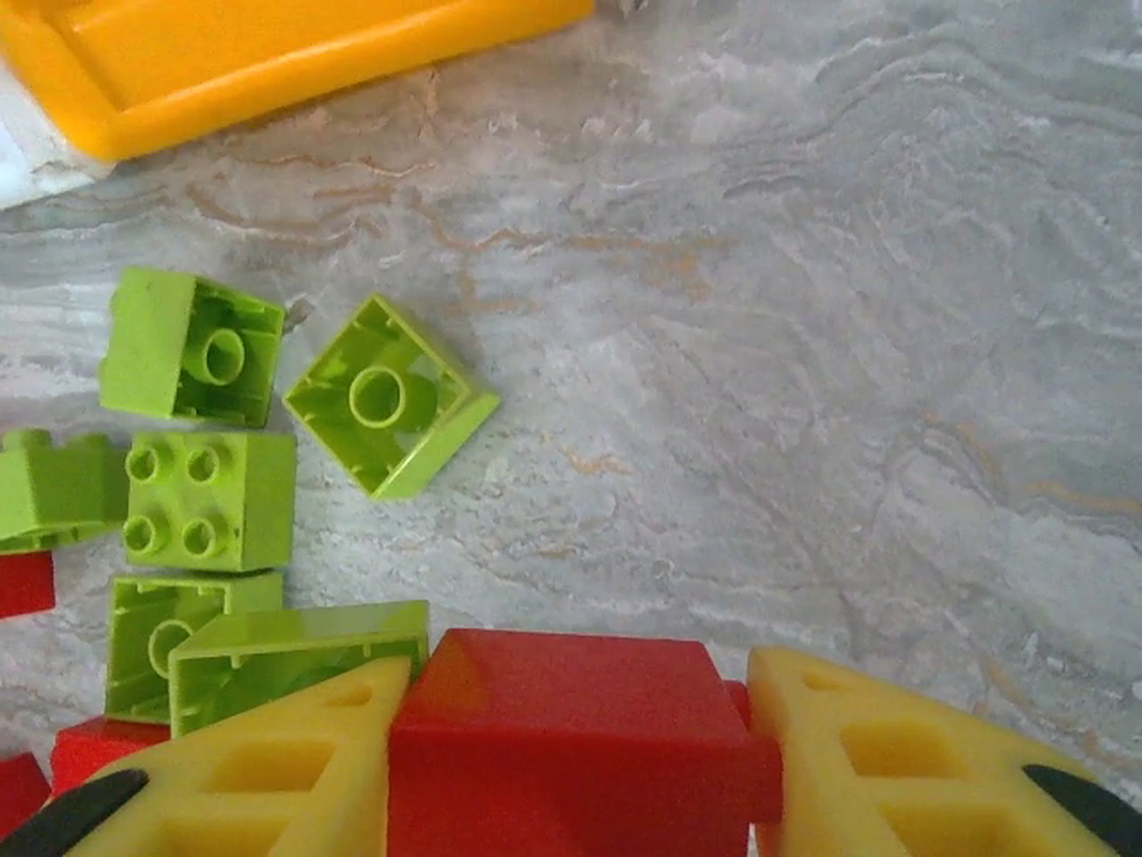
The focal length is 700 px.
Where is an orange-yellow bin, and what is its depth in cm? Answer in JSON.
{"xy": [132, 75], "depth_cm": 14.4}
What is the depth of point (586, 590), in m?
0.155
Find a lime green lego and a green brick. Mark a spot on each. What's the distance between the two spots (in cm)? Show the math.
Lime green lego: at (389, 402), depth ≈ 15.4 cm
Green brick: at (211, 495), depth ≈ 15.7 cm
Difference across the image ≈ 4.6 cm
Depth difference = 15.7 - 15.4 = 0.3 cm
Straight-line distance = sqrt(difference across the image^2 + depth difference^2) = sqrt(4.6^2 + 0.3^2) = 4.6 cm
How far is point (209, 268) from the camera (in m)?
0.184
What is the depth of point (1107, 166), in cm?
13.7
